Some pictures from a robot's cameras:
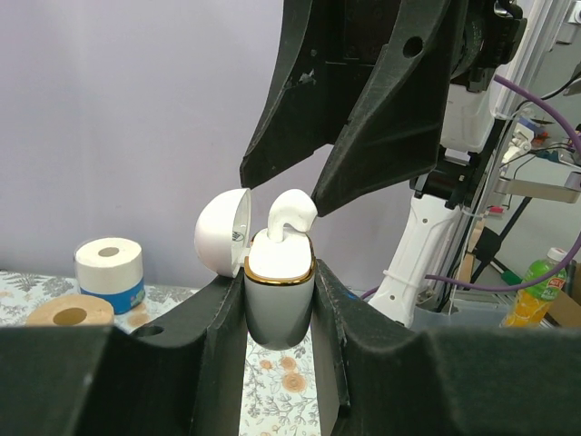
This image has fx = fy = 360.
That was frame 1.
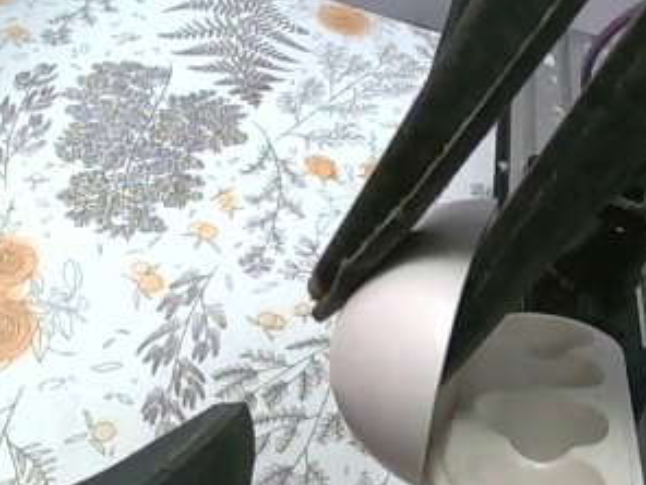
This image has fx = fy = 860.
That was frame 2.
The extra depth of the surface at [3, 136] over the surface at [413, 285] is 16.2 inches.
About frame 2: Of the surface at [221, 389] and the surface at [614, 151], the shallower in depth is the surface at [614, 151].
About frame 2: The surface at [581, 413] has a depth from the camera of 4.1 inches.
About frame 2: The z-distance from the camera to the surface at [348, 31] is 25.6 inches.
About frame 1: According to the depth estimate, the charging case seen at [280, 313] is 4.2 inches from the camera.
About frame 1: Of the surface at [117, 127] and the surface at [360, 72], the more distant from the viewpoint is the surface at [117, 127].
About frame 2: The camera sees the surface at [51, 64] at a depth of 21.8 inches.
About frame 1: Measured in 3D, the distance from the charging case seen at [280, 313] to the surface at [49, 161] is 29.5 inches.
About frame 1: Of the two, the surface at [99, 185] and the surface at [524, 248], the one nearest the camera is the surface at [99, 185].
